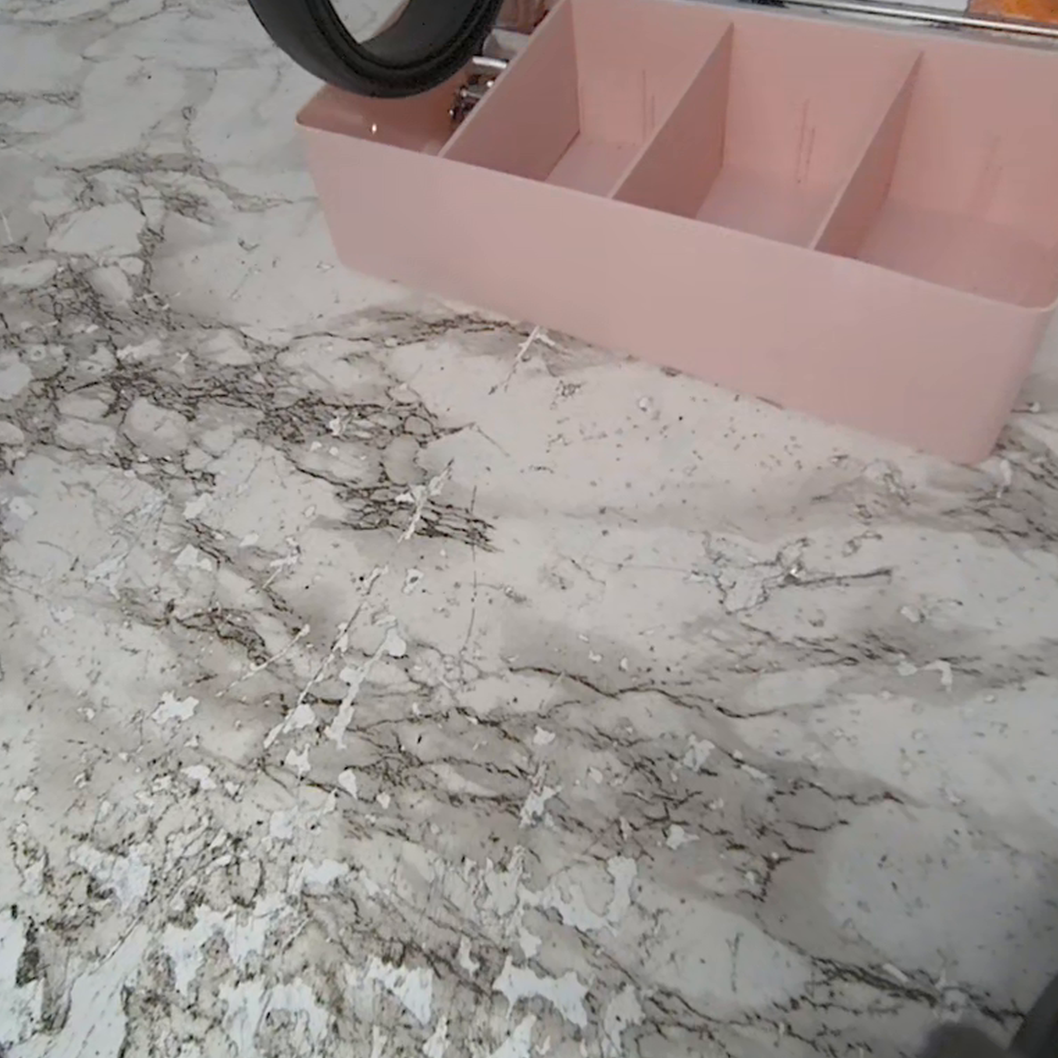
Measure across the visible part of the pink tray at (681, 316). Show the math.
Physical span ≈ 13.7 cm
Opposite edges: (635, 358), (747, 10)
Apparent span = sqrt((747 - 635)^2 + (358 - 10)^2) = 366 px
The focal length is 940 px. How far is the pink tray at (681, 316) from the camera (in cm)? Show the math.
Distance from the camera = focal length * physical span / apparent span = 940 * 13.7 / 366 = 35.2 cm
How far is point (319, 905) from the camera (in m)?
0.290
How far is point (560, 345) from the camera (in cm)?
39.0
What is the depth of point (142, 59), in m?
0.575
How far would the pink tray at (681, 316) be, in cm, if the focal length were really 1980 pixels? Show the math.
Distance from the camera = focal length * physical span / apparent span = 1980 * 13.7 / 366 = 74.1 cm
